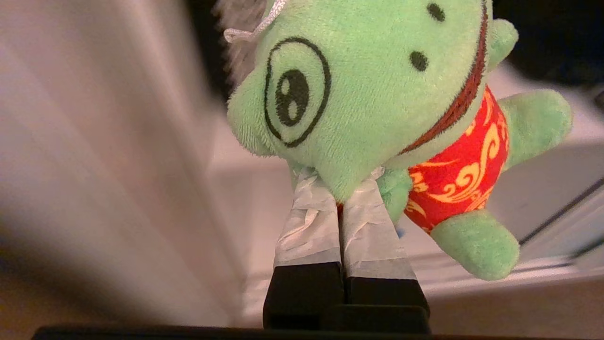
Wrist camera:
Estimate the camera's range to the spot at pixel (239, 240). Use cm. Number only. 61.1
how far the spot at pixel (176, 69) from the spot at pixel (173, 298)
Use cm. Number only. 38.0
In terms of distance to the camera, which is greater: the spot at pixel (542, 18) or the spot at pixel (176, 69)? spot at pixel (542, 18)
Quick one: depth of the spot at pixel (550, 242), in cm? Number only. 69.0
distance from camera to the spot at pixel (577, 313), in cm? Number only. 81.1
Please report the distance between the lens and the spot at pixel (173, 298). Use cm. Number only. 51.4
